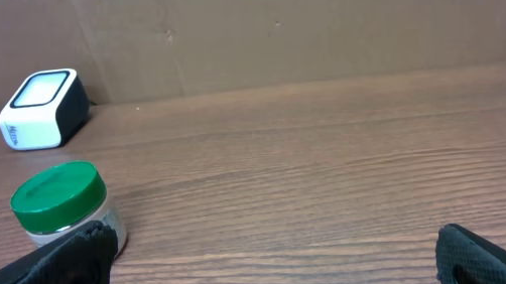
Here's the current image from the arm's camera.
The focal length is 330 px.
Question: Q: lateral offset of the green-lidded jar from the end effector's fingertips. Use a full sentence.
Answer: The TCP must translate sideways to align with the green-lidded jar, by 17.6 cm left.

Question: Along the approach vector, what's the offset from the TCP to the green-lidded jar? Use a full sentence.
Answer: Along the gripper's pointing direction, the green-lidded jar lies ahead of the fingertips by 13.5 cm.

